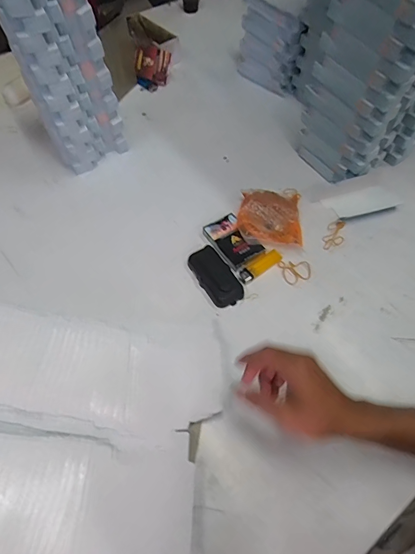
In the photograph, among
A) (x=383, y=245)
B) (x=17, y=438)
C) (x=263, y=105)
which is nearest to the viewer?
(x=17, y=438)

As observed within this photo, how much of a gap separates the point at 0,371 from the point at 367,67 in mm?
642

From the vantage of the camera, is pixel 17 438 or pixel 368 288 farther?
pixel 368 288

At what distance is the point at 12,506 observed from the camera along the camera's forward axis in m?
0.434

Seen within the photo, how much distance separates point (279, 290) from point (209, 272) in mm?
115

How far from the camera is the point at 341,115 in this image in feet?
1.996

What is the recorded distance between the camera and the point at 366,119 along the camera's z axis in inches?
22.68

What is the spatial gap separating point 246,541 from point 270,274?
0.353 metres

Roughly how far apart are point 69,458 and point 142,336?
0.564ft

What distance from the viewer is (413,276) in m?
0.605

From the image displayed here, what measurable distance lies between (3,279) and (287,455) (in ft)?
1.550

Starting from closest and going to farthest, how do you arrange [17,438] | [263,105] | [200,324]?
[17,438] < [200,324] < [263,105]

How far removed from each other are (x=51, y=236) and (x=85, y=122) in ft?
0.685

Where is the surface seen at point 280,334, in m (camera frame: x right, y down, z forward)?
(0.107, 0.084, 0.551)

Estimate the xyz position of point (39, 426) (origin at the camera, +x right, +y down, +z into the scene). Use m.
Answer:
(-0.206, 0.184, 0.469)

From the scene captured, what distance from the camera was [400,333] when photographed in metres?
0.552

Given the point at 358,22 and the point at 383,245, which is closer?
the point at 358,22

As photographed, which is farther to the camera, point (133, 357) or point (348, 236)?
point (348, 236)

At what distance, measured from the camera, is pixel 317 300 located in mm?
579

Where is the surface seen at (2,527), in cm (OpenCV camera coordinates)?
(-22.7, 27.7, 42.5)

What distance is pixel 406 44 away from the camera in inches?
18.31

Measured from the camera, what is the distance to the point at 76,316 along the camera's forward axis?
0.542 metres

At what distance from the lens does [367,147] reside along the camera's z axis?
2.042 ft
